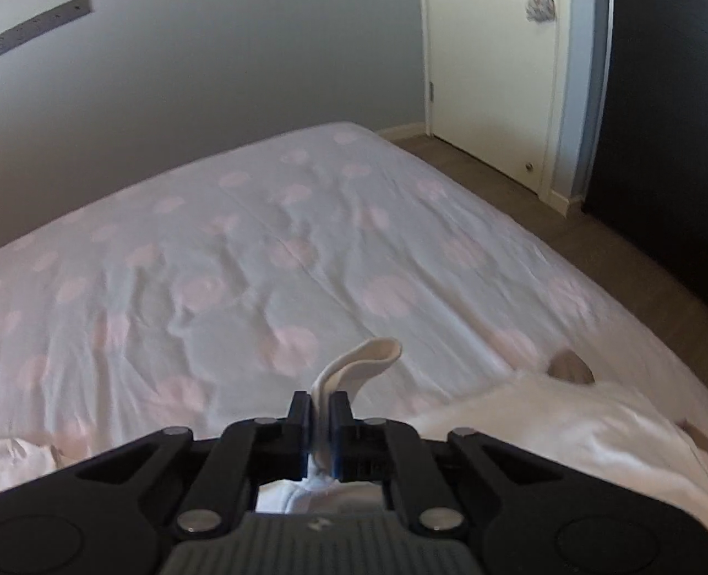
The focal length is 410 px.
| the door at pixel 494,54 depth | 157 cm. |
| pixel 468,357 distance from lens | 47 cm. |
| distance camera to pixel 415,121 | 212 cm. |
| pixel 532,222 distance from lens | 154 cm. |
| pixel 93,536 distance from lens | 4 cm. |
